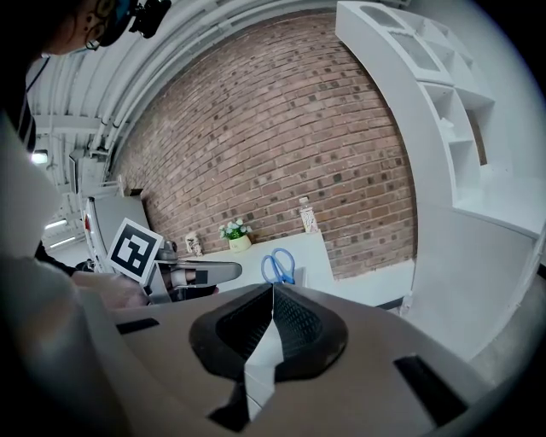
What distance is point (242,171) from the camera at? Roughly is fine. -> About 71cm.
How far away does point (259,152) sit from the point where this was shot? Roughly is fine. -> About 66cm.
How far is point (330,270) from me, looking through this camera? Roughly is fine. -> About 31cm.
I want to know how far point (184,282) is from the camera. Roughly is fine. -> About 15cm.
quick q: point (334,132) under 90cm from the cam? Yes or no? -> Yes.
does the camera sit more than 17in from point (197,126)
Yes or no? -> Yes.
